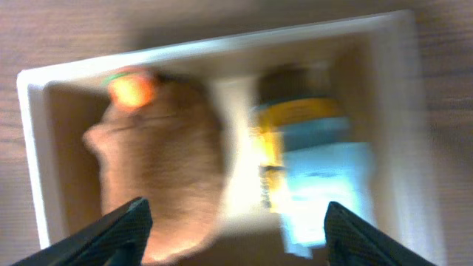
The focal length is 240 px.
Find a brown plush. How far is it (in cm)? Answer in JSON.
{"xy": [155, 143], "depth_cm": 12.5}
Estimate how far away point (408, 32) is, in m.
0.212
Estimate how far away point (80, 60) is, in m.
0.221
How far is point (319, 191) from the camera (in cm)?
14.7
